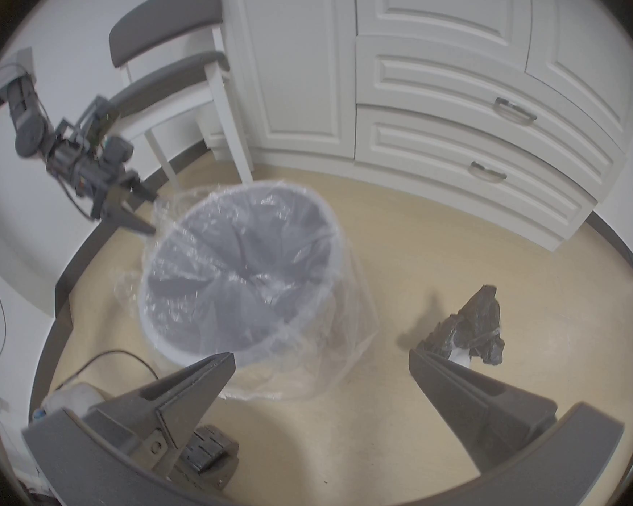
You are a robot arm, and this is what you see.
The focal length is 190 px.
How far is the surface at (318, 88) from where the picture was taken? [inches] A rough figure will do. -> 18 inches.
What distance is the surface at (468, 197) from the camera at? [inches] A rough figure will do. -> 19 inches.
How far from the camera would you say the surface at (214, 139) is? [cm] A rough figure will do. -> 78 centimetres.
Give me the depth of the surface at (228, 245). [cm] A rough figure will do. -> 26 centimetres.
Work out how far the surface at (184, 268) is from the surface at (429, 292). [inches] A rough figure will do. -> 18 inches.
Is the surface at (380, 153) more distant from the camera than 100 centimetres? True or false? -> False.
